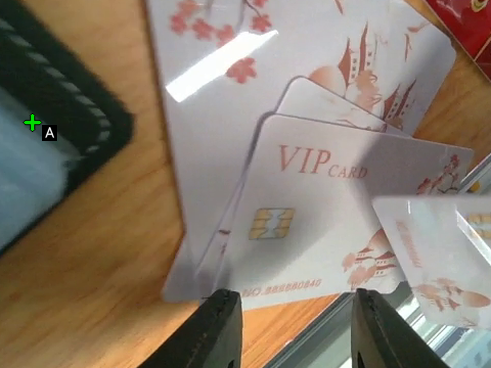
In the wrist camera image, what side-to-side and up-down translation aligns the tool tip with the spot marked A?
1.5 inches left, then 2.1 inches up.
